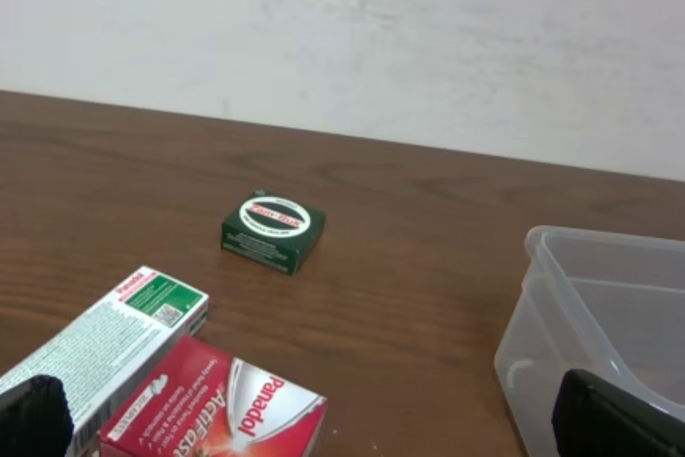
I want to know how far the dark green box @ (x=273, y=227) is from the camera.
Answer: 38.9 cm
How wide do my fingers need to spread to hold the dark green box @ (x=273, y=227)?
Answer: 6.8 cm
